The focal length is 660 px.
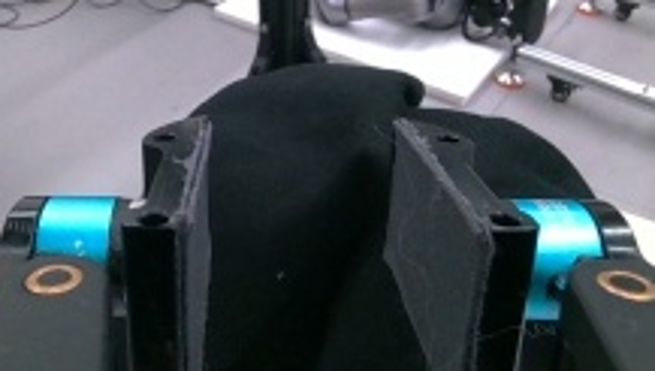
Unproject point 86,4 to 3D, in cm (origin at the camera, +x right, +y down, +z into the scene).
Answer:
(-82.3, -61.7, 211.6)

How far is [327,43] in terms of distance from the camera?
1.900 m

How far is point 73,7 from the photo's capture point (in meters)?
2.103

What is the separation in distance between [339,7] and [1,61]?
3.362ft

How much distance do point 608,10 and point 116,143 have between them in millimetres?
1568

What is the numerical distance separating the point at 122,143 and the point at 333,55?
2.143 ft

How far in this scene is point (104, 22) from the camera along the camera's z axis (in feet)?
6.639

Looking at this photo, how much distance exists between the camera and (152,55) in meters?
1.883

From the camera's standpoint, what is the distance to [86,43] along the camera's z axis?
192.6 centimetres

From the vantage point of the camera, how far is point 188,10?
2099 mm

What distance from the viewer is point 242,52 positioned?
6.240 ft

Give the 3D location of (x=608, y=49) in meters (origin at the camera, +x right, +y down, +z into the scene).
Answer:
(0.790, -0.391, 1.963)

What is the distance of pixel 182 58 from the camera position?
6.158 feet

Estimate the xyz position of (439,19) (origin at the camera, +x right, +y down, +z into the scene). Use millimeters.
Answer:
(312, -476, 1902)

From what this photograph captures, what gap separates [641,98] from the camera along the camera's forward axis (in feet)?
5.329
